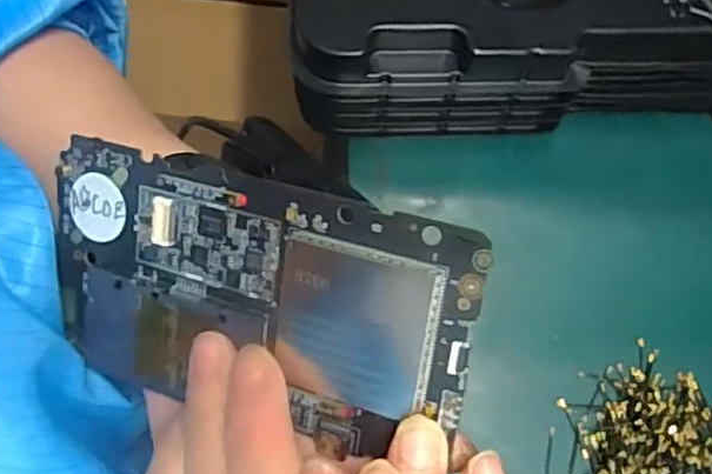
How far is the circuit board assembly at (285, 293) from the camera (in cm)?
18.2
